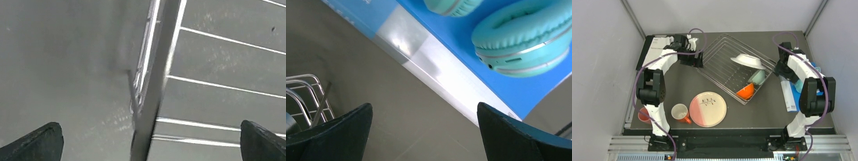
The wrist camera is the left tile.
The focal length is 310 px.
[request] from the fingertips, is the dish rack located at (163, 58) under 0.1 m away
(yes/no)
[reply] yes
